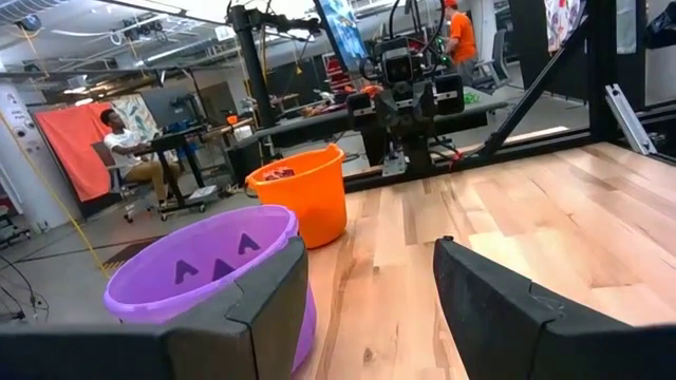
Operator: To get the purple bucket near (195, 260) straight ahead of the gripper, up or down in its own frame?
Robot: Down
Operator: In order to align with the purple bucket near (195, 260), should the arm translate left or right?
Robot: Left
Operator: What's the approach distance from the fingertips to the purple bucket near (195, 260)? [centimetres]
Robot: About 24.4 centimetres
